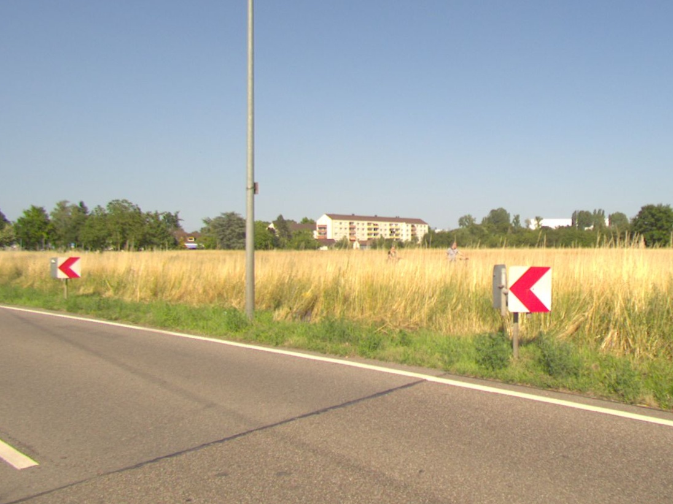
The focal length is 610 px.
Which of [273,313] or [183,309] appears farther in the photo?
[183,309]

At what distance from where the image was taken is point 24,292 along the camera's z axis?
19658 millimetres

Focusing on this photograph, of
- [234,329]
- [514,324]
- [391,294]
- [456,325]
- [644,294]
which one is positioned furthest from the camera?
[391,294]

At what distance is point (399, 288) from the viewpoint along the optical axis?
10884 mm

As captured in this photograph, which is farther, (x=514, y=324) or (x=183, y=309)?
(x=183, y=309)

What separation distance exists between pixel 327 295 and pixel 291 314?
705 millimetres

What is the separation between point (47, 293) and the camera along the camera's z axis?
18784 millimetres

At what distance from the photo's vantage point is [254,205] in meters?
10.8

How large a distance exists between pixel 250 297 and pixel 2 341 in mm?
4395

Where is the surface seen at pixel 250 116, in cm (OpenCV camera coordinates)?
(-144, -227, 1077)

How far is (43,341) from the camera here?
10.2 meters

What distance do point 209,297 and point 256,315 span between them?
311cm

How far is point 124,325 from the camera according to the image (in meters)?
12.3

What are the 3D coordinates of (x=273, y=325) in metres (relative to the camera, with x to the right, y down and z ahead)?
(-1.01, 1.19, 10.61)

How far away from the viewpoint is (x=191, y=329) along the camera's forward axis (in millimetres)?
10709

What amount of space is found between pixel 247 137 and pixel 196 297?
4.92 m

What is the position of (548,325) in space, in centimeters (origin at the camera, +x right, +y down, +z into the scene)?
(283, 97, 792)

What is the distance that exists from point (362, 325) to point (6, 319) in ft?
26.4

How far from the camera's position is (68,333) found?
36.4 feet

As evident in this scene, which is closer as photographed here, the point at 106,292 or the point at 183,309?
the point at 183,309

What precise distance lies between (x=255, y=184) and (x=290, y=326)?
249 centimetres

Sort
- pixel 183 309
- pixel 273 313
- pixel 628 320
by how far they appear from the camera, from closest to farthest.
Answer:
pixel 628 320 → pixel 273 313 → pixel 183 309

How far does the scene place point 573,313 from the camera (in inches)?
272
